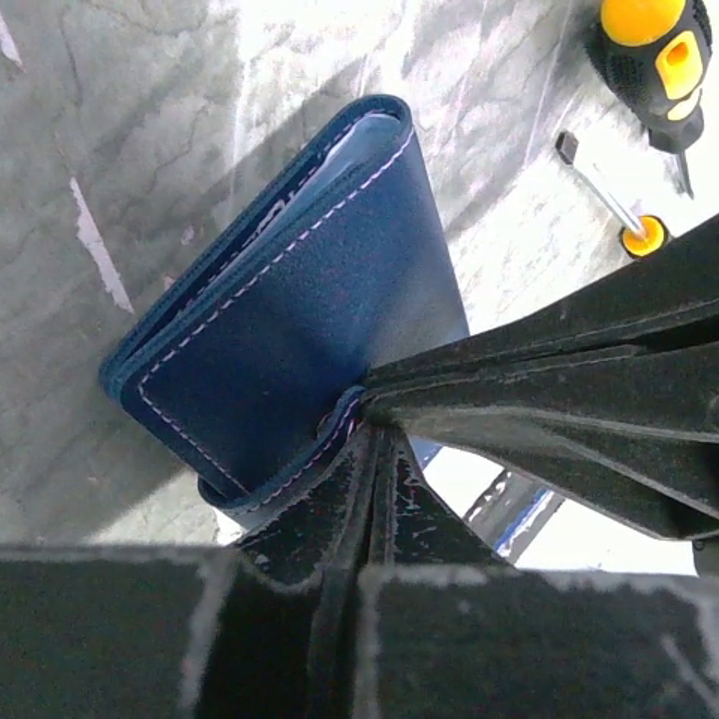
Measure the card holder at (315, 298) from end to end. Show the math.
Real size ≈ 7.0 cm
Endpoints: (169, 447), (432, 195)
Apparent size = √((432 − 169)² + (447 − 195)²) = 364 px
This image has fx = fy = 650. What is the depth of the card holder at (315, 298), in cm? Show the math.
Depth = focal length × real size ÷ apparent size = 650 × 7.0 ÷ 364 = 12.5 cm
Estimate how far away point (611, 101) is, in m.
0.22
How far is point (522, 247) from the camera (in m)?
0.22
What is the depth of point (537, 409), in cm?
11.9
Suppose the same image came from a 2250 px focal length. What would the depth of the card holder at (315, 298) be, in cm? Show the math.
Depth = focal length × real size ÷ apparent size = 2250 × 7.0 ÷ 364 = 43.3 cm
